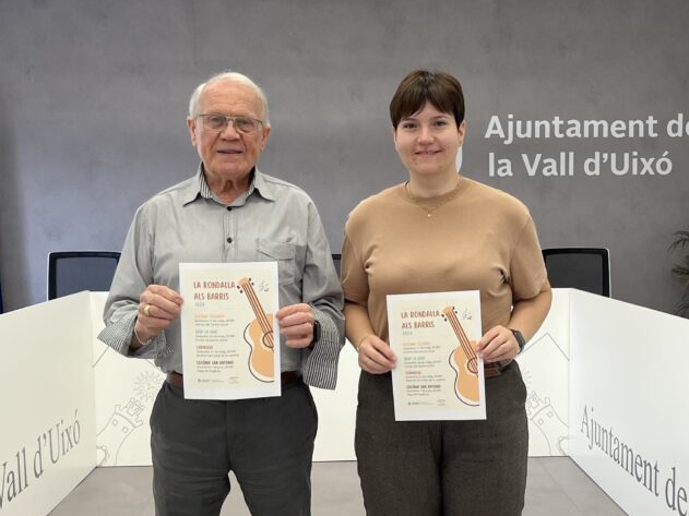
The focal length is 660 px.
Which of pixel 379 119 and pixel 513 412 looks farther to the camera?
pixel 379 119

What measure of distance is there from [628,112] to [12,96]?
5155 millimetres

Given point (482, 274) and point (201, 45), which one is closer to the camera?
point (482, 274)

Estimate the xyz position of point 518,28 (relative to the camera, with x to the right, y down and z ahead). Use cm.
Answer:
(146, -193, 560)

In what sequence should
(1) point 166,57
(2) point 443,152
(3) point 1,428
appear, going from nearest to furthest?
(2) point 443,152, (3) point 1,428, (1) point 166,57

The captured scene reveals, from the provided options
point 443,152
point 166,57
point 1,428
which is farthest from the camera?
point 166,57

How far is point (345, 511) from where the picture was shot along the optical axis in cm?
303

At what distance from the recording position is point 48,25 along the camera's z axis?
5.42 metres

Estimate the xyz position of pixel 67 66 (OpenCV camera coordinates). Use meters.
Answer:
(-2.29, -1.58, 5.47)

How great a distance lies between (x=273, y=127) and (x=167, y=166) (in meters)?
0.95

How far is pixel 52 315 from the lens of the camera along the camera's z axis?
3.14m

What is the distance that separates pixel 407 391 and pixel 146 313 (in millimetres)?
597

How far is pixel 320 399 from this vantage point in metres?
3.54

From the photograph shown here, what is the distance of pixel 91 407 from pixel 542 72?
4392mm

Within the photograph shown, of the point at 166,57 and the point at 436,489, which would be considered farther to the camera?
the point at 166,57

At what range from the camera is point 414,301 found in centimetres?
147

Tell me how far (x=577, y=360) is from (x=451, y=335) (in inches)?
92.1

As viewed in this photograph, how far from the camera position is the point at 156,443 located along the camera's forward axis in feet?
5.31

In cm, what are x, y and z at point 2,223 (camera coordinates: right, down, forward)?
(-287, -29, 556)

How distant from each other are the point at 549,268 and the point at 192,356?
11.4ft

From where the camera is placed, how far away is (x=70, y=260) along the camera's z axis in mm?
4474

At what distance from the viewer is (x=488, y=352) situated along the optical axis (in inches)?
57.2

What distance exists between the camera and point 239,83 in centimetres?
155
